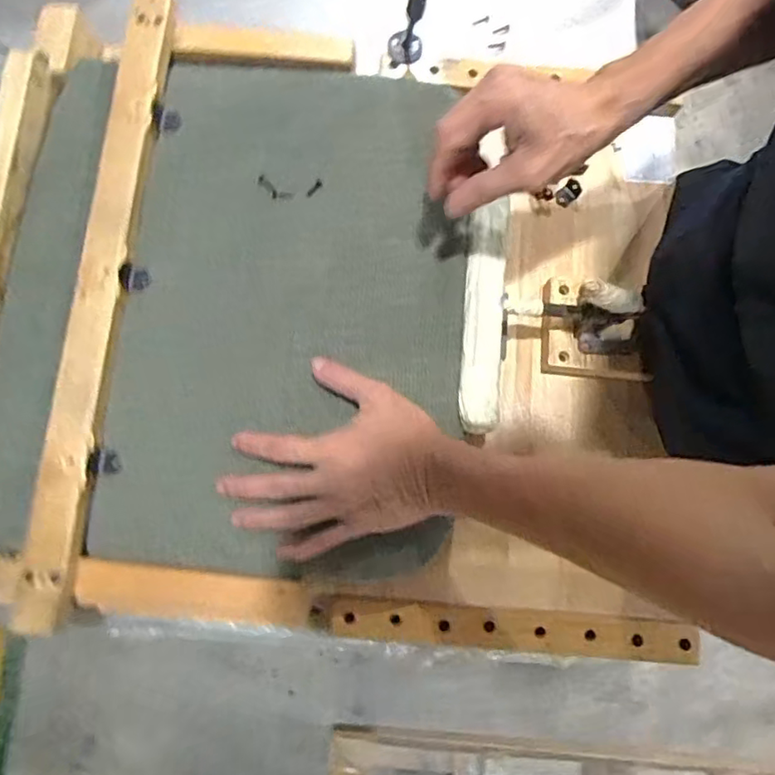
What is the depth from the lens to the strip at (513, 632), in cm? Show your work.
Edge pixels: (329, 618), (699, 643)
Real size parallel to the image plane ≈ 30.5 cm
Apparent size = √((699 − 329)² + (643 − 618)²) = 371 px
Focal length ≈ 580 px
Distance = focal length × real size ÷ apparent size = 580 × 30.5 ÷ 371 = 47.7 cm
